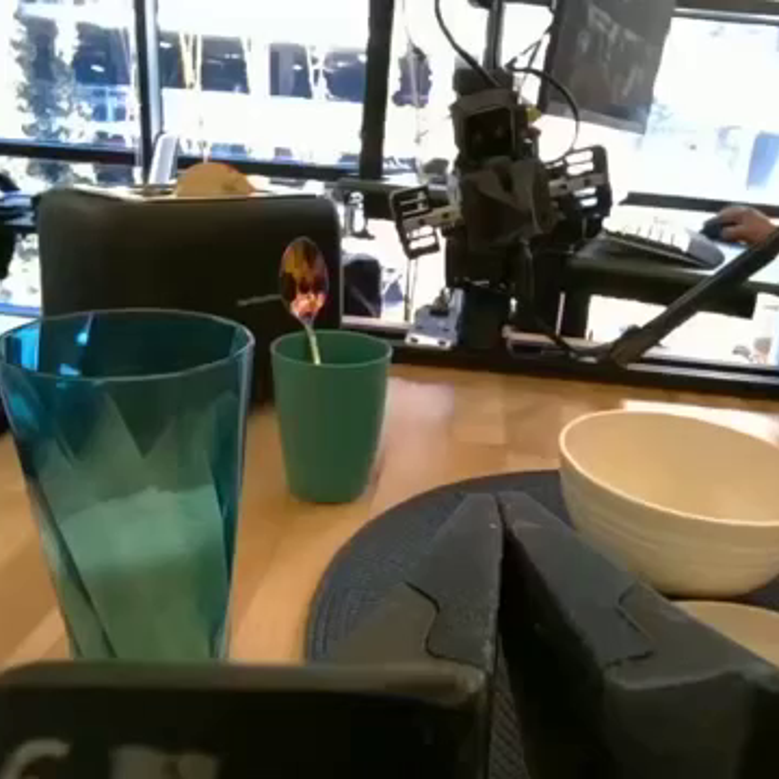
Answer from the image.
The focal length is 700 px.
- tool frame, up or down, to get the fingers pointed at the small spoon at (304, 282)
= down
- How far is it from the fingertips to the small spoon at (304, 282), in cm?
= 39.1
